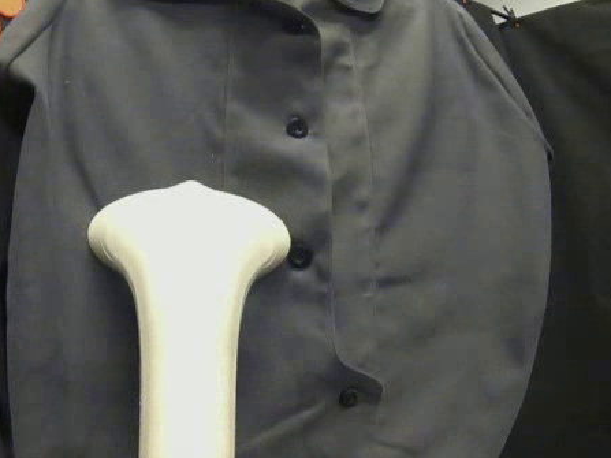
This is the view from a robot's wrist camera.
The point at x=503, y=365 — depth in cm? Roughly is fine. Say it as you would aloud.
thirty-one centimetres
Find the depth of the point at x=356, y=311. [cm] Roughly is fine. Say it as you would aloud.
twenty-nine centimetres
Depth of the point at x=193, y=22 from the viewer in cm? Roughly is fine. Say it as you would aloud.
thirty centimetres
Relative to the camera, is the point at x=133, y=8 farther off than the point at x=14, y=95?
yes
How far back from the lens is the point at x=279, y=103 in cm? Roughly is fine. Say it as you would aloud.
thirty-one centimetres
